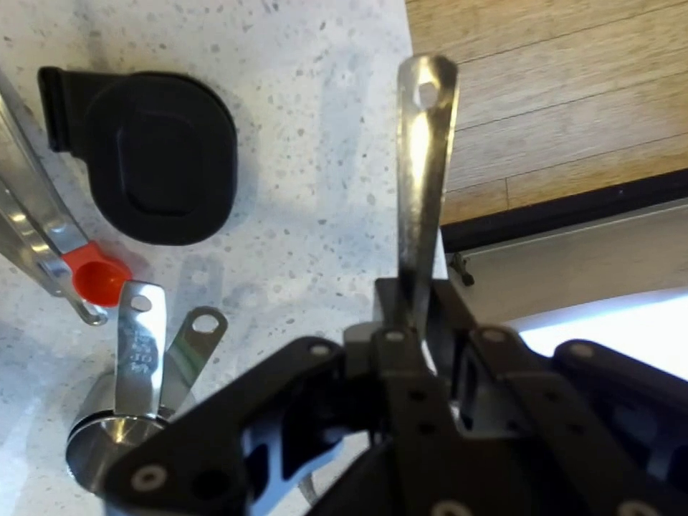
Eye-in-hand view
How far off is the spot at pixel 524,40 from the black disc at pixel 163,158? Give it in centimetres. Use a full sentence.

As the crow flies, the black disc at pixel 163,158 to the spot at pixel 524,40 is 105.9 centimetres.

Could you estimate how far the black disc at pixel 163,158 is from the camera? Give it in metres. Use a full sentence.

The black disc at pixel 163,158 lies at roughly 0.185 metres from the camera.

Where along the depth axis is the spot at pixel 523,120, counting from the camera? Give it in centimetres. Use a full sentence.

Relative to the camera, the spot at pixel 523,120 sits at a depth of 115.8 centimetres.

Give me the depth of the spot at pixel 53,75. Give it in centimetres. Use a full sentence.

Seen from the camera, the spot at pixel 53,75 lies at a depth of 17.0 centimetres.

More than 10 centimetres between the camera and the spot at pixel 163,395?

yes

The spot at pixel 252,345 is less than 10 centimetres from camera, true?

no

